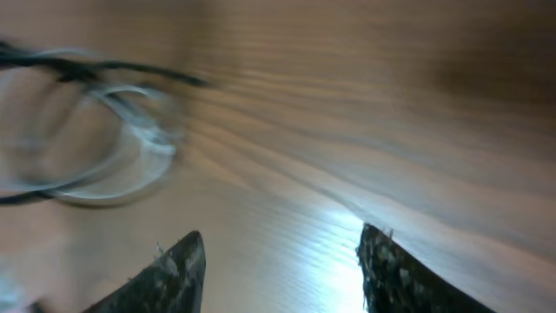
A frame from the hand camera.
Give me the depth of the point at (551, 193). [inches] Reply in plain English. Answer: The distance from the camera to the point at (551, 193) is 4.9 inches.
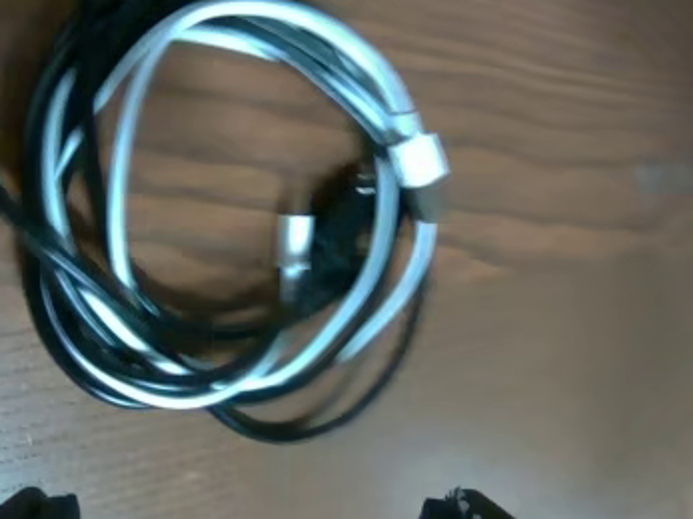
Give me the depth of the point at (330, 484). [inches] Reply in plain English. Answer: The distance from the camera to the point at (330, 484) is 9.4 inches.
